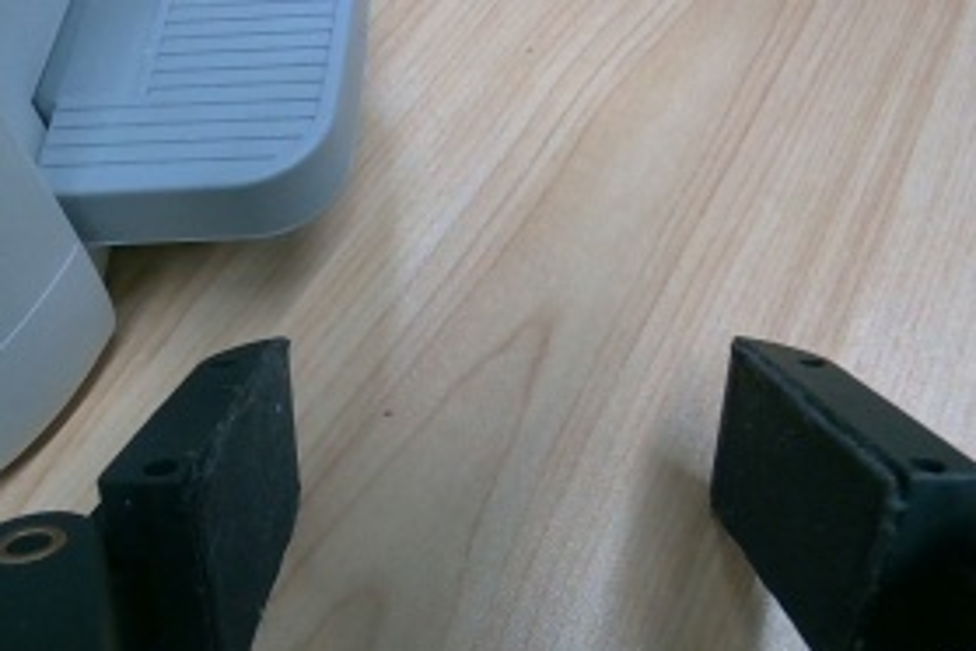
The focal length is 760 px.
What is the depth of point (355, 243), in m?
0.13
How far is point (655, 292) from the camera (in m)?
0.12
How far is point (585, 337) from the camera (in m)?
0.12
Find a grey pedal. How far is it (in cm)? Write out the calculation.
Position in the image: (190, 106)
Opposite edges: (43, 122), (355, 122)
Size in pixels = 355 − 43 = 312 px
Real size ≈ 4.1 cm
Distance = focal length × real size / size in pixels = 760 × 4.1 / 312 = 10.0 cm
